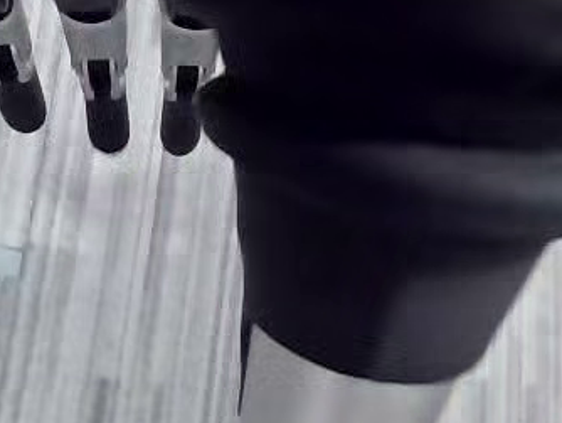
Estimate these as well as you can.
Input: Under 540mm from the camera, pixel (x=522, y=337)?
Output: No.
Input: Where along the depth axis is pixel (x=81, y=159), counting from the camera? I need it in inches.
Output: 23.2in.
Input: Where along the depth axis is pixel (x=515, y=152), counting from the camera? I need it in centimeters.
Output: 4.6cm.
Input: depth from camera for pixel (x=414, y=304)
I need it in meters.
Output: 0.052m.
